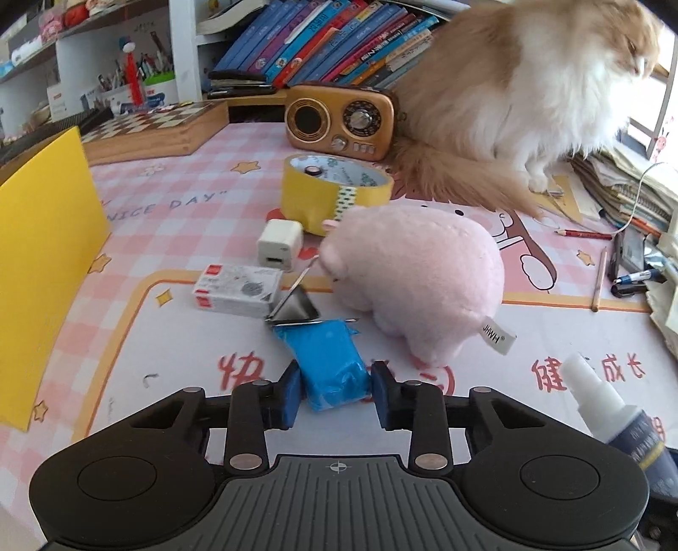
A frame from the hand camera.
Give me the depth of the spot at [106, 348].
6.7in

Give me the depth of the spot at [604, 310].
8.7in

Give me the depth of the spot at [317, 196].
8.7in

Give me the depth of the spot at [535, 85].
8.9in

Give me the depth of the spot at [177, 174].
13.2in

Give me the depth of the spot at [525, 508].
1.6in

